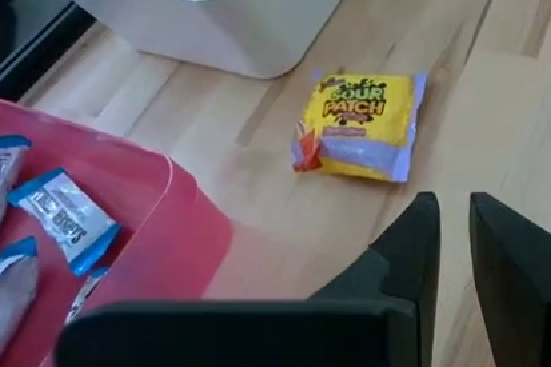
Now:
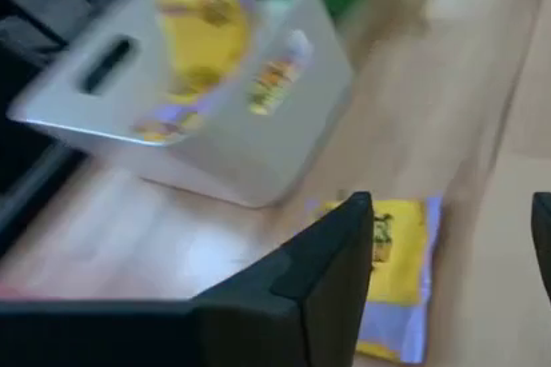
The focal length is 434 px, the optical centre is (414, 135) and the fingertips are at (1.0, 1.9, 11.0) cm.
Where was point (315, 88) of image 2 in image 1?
out of view
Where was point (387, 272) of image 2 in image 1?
[383, 121]
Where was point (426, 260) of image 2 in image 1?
[412, 118]
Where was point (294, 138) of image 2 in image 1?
[303, 20]
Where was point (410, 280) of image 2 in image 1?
[400, 129]
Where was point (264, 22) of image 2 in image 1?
out of view
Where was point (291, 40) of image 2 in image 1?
out of view
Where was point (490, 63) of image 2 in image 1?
out of view
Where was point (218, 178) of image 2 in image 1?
[239, 44]
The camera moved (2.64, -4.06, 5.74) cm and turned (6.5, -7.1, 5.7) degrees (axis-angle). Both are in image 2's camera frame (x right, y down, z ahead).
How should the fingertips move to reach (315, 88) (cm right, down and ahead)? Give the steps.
In image 1: out of view, so can't triangulate
Estimated depth ≈ 27.2 cm
Right of the camera = (x - centre x) · depth / focal length = (315 - 414) · 27.2 / 434 = -6.2 cm
Down from the camera = (y - centre y) · depth / focal length = (88 - 135) · 27.2 / 434 = -2.9 cm
Offset = (right, down, depth) - fingertips = (-6.2, -2.9, 27.2) - (1.0, 1.9, 11.0) = (-7.2, -4.8, 16.2) cm
If I closed now, would that point be between the fingertips? no
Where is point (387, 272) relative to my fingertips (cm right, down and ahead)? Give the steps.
In image 1: (383, 121)
Lens distortion: small
Corrected for the turn = (383, 121) rotated by (-6.5, 7.1, -5.7) degrees = (438, 171)
Shift in y = 171 - 272 = -101 px
Pixels from centre = 171 - 135 = 36 px
Depth = (focal length · move down - pixels from centre · move ahead) / shift = (434 · (-4.06) - 36 · 5.74) / (-101) = (-1762.04 - 206.64) / (-101) = -1968.68 / (-101) = 19.5 cm
Right of the camera = (x - centre x) · depth / focal length = (387 - 414) · 19.5 / 434 = -1.2 cm
Down from the camera = (y - centre y) · depth / focal length = (272 - 135) · 19.5 / 434 = 6.2 cm
Offset = (right, down, depth) - fingertips = (-1.2, 6.2, 19.5) - (1.0, 1.9, 11.0) = (-2.2, 4.3, 8.5) cm
If I closed now, would that point be between the fingertips? no
